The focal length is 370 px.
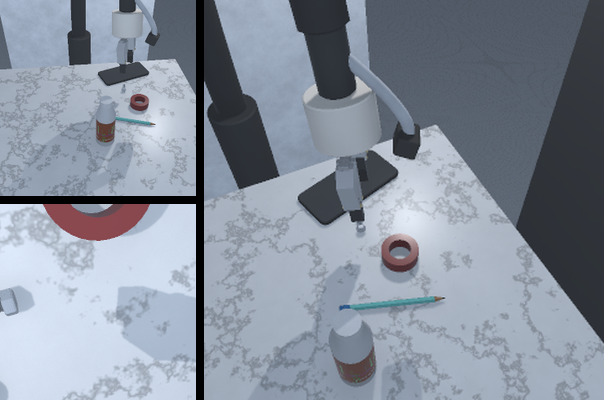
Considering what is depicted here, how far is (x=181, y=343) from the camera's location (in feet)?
0.730

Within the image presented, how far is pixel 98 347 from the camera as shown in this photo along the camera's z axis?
0.699 ft

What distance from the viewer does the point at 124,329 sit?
21.2 centimetres

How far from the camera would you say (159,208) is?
0.631 feet

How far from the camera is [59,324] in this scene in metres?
0.204

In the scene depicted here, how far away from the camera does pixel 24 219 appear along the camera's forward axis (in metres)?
0.182

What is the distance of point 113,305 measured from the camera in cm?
20.6

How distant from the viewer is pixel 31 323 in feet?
0.660

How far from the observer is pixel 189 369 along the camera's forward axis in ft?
0.753
